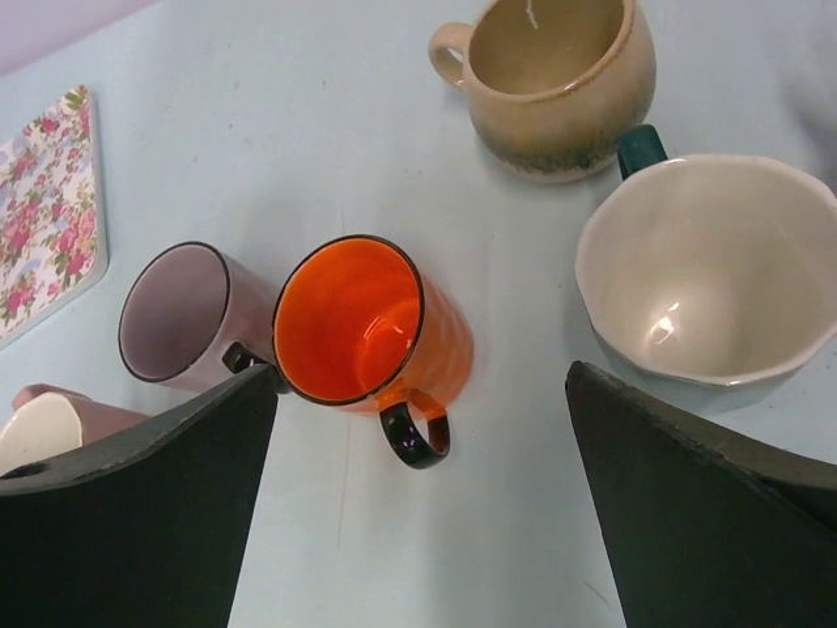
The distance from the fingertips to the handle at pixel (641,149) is 13cm.
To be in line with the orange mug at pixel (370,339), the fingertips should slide 3cm to the left.
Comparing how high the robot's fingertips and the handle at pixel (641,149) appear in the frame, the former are lower.
